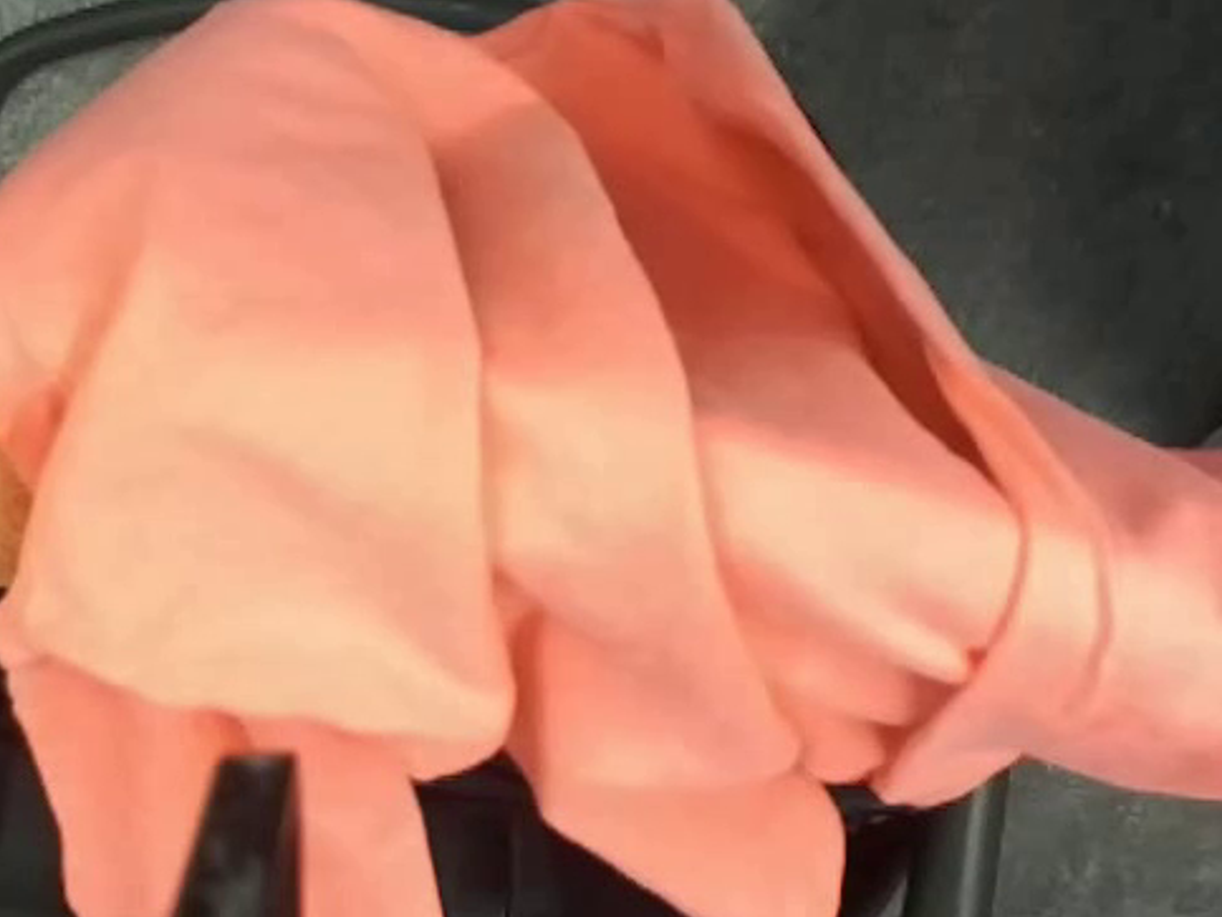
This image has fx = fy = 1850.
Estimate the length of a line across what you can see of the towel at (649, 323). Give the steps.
True size ≈ 26.7 cm
Opposite edges: (548, 7), (835, 902)
Size in the image = √((835 − 548)² + (902 − 7)²) = 940 px
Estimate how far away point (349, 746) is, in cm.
38.5
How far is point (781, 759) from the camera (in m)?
0.400
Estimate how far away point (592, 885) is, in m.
0.501
